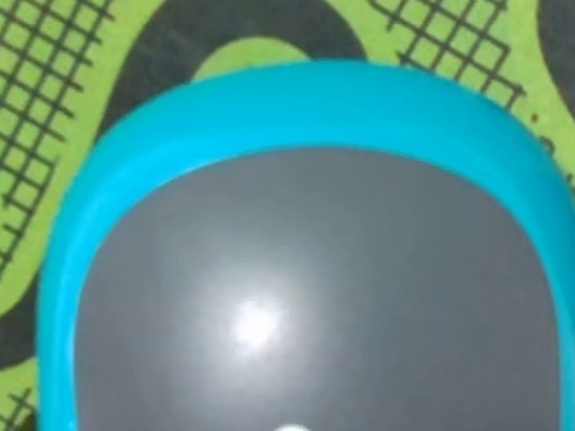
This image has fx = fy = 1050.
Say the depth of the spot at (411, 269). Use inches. About 3.9in
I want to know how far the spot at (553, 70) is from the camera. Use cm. About 13.2cm
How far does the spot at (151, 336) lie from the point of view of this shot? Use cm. About 9.9cm
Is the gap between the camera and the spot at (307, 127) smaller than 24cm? Yes
